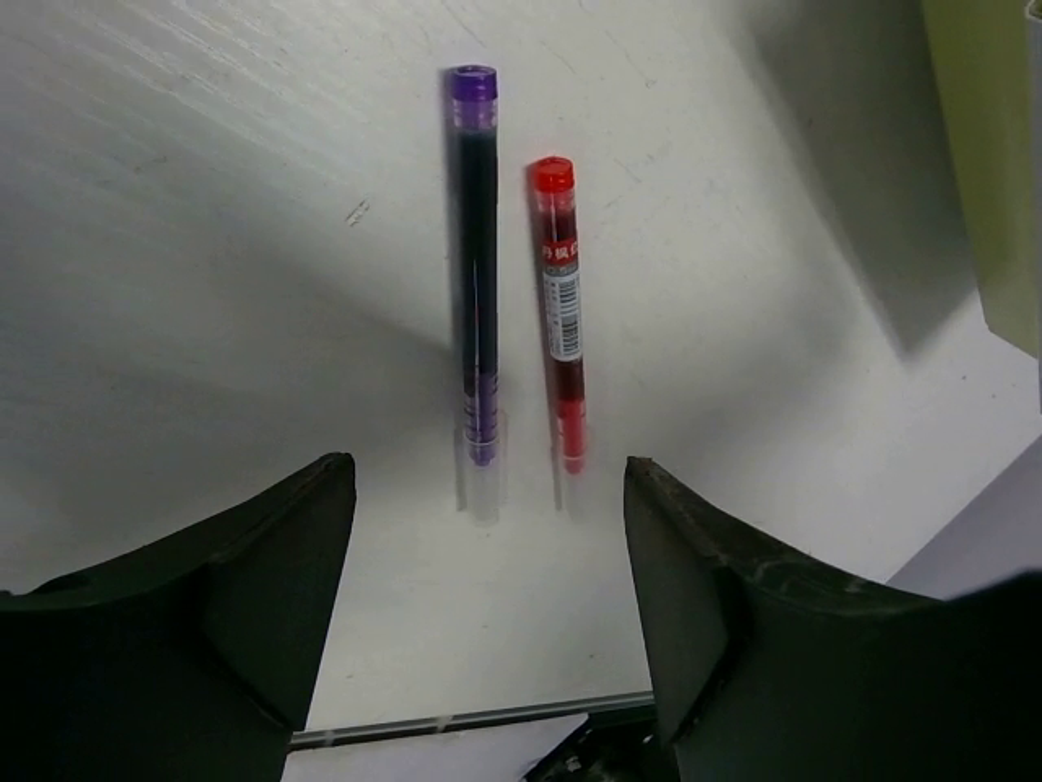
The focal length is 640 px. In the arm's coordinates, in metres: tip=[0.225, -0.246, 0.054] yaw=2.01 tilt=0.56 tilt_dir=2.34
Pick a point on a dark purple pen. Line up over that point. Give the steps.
Dark purple pen: at (472, 82)
Going straight down, the gripper lands at: (415, 376)
Error right in the image ≈ 0.017 m
Error up in the image ≈ 0.075 m
Image right, in the arm's axes = (cos(yaw), sin(yaw)) = (cos(2.01), sin(2.01)) = (-0.425, 0.905)
Image up, in the arm's axes = (-sin(yaw), cos(yaw)) = (-0.905, -0.425)
Move = error right × image right + error up × image up = 0.017 × (-0.425, 0.905) + 0.075 × (-0.905, -0.425) = (-0.075, -0.016) m
Goal = tip + move = (0.225, -0.246) + (-0.075, -0.016) = (0.150, -0.262) m
Length of the move = √((-0.075)² + (-0.016)²) = 0.077 m
Lined up to begin with (within 0.02 m)? 0.077 ≥ 0.02, so no
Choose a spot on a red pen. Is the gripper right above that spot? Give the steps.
Red pen: at (556, 175)
Going straight down, the gripper lands at: (415, 376)
Error right in the image ≈ 0.038 m
Error up in the image ≈ 0.052 m
Image right, in the arm's axes = (cos(yaw), sin(yaw)) = (cos(2.01), sin(2.01)) = (-0.425, 0.905)
Image up, in the arm's axes = (-sin(yaw), cos(yaw)) = (-0.905, -0.425)
Move = error right × image right + error up × image up = 0.038 × (-0.425, 0.905) + 0.052 × (-0.905, -0.425) = (-0.063, 0.012) m
Goal = tip + move = (0.225, -0.246) + (-0.063, 0.012) = (0.162, -0.234) m
Length of the move = √((-0.063)² + 0.012²) = 0.064 m
Lined up (within 0.02 m)? 0.064 ≥ 0.02, so no
